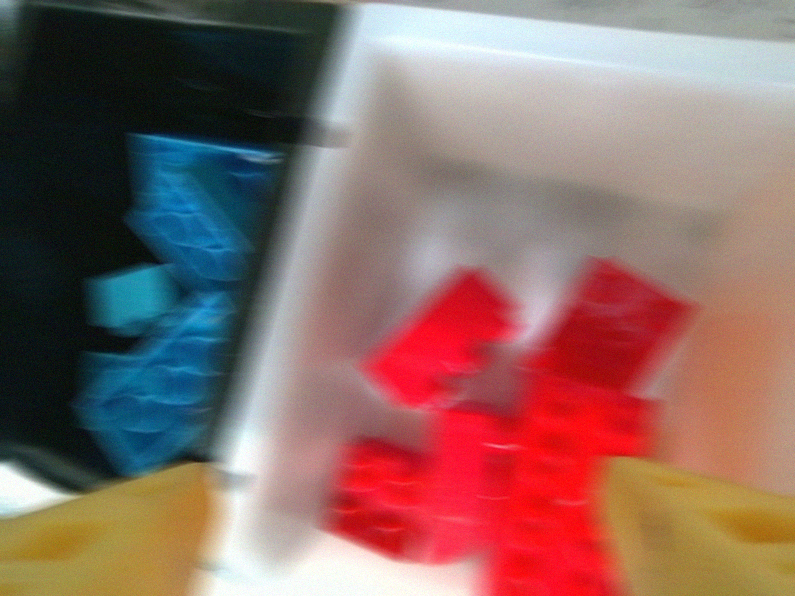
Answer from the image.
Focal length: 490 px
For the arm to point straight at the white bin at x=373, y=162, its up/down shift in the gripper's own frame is 49 millimetres up.
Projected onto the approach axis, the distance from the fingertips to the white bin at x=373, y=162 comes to 65 millimetres.
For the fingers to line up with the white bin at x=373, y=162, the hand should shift 8 millimetres left.
